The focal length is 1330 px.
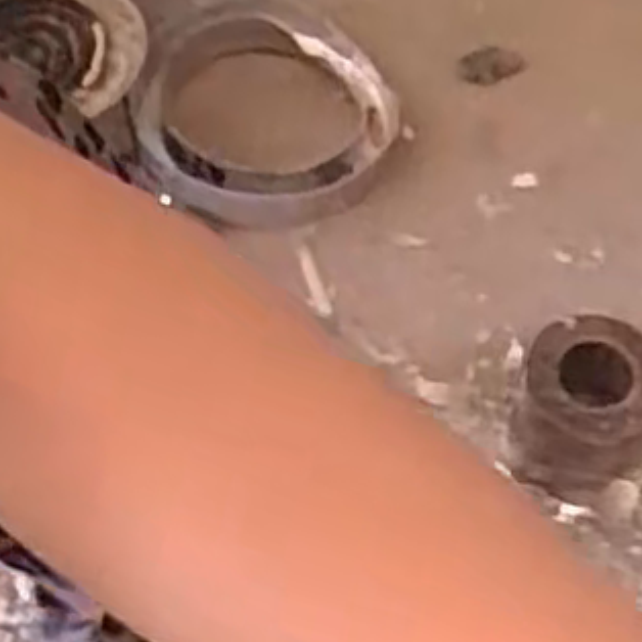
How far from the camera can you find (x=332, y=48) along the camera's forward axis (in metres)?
1.03

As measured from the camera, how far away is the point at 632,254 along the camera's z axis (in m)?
0.98

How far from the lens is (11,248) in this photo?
245 mm

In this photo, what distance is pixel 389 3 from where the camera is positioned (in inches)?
42.27

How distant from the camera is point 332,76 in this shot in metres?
1.03

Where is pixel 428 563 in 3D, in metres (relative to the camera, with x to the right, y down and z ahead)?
(0.019, 0.043, 0.243)

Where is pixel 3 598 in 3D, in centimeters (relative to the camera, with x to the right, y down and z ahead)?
(-19.8, 17.2, 84.1)

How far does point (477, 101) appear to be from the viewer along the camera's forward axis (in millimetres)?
1022

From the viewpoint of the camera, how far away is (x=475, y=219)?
0.99 m

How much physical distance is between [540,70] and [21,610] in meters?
0.56

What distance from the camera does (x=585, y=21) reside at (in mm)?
1059

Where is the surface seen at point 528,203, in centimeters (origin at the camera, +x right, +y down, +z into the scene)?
(15.6, -8.9, 99.5)

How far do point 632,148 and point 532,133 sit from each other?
0.08 metres

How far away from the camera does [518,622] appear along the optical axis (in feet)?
0.80

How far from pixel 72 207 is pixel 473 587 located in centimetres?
10.2
